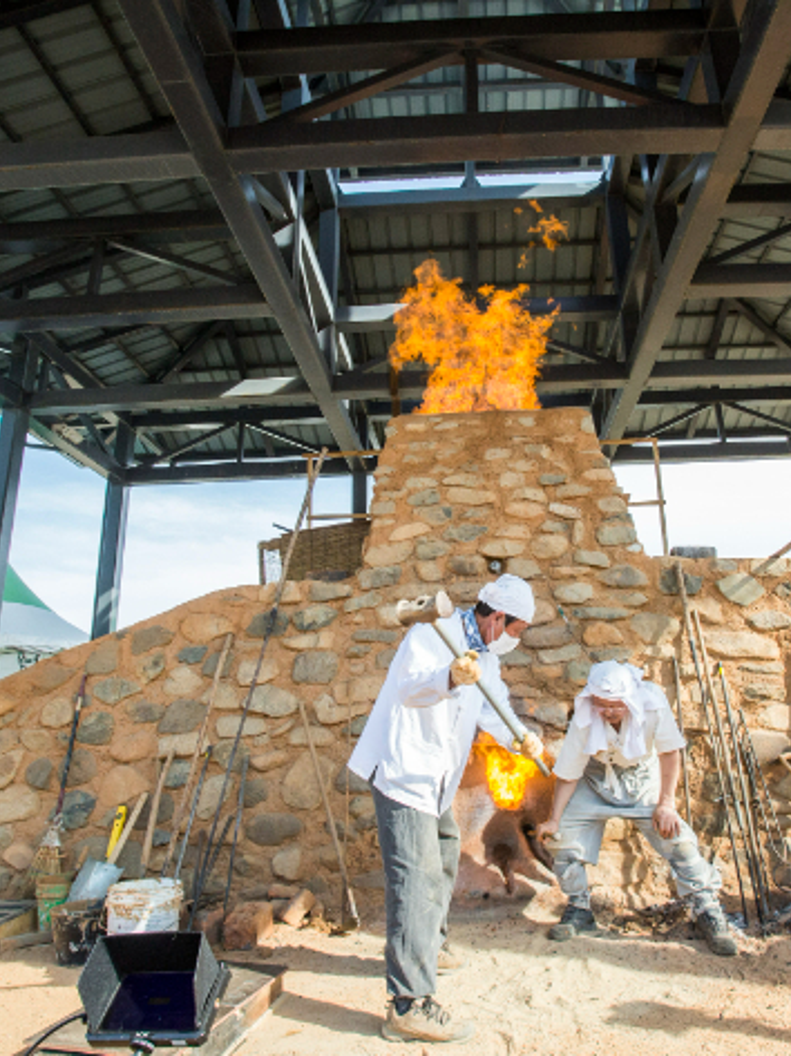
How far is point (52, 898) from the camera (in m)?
3.99
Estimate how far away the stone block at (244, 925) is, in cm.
361.5
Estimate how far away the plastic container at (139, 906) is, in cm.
344.1
